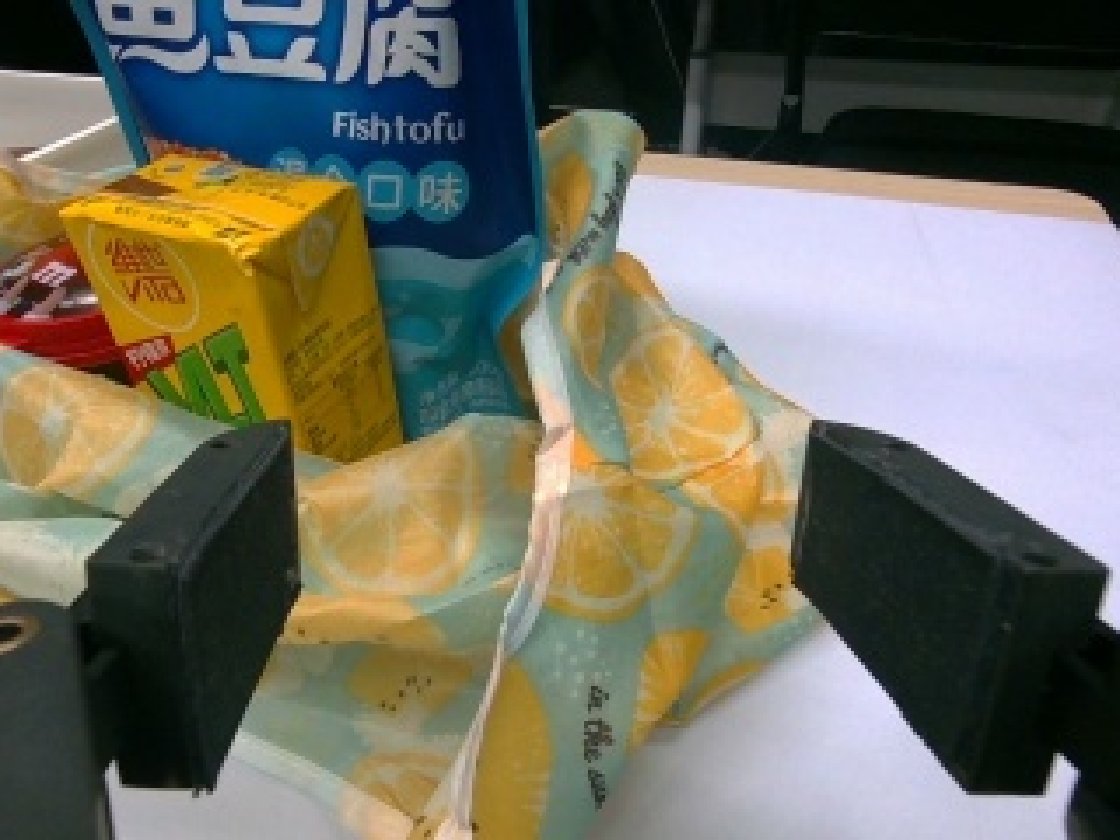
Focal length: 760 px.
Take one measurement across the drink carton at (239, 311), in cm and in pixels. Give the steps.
True size ≈ 7.3 cm
Endpoints: (112, 337), (373, 286)
Size in the image = √((373 − 112)² + (337 − 286)²) = 266 px
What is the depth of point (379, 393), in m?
0.221
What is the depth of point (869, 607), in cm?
8.7
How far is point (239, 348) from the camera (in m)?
0.184
